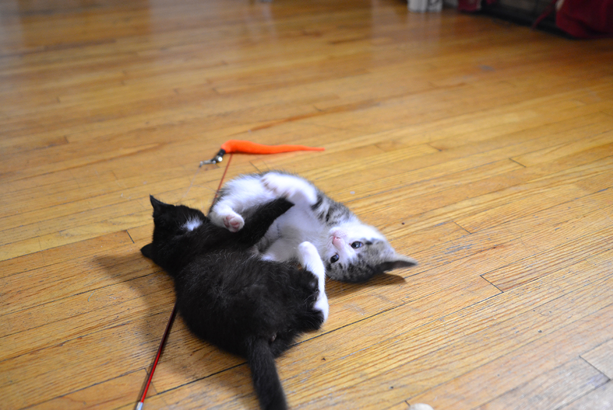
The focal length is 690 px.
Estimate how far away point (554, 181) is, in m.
0.98
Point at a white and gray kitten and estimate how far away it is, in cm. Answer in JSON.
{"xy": [307, 224], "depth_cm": 85.8}
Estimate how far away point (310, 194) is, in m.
0.84
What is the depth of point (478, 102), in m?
1.27
